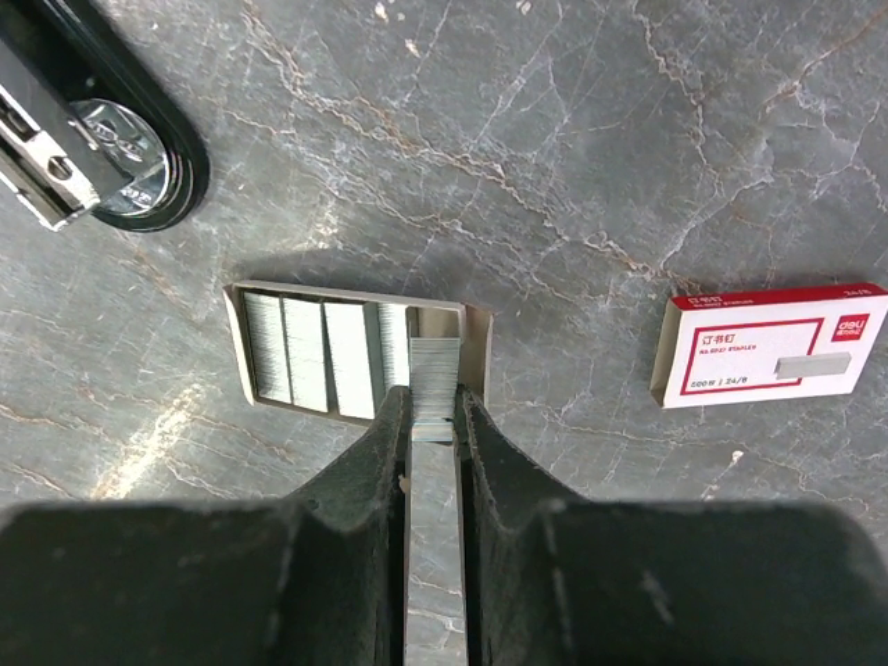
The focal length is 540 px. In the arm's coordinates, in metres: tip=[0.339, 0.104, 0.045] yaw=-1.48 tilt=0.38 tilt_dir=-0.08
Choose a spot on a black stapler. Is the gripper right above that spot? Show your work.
Black stapler: at (97, 142)
Where the gripper would land: (433, 400)
Offset right in the picture ≈ -0.075 m
Offset up in the picture ≈ 0.067 m
Picture right, in the arm's axes = (cos(yaw), sin(yaw)) = (cos(-1.48), sin(-1.48)) = (0.091, -0.996)
Picture up, in the arm's axes = (-sin(yaw), cos(yaw)) = (0.996, 0.091)
Move = offset right × picture right + offset up × picture up = -0.075 × (0.091, -0.996) + 0.067 × (0.996, 0.091) = (0.060, 0.081) m
New position = tip + move = (0.339, 0.104) + (0.060, 0.081) = (0.399, 0.185) m
Distance to move = √(0.060² + 0.081²) = 0.101 m
Lined up (within 0.02 m)? 0.101 ≥ 0.02, so no
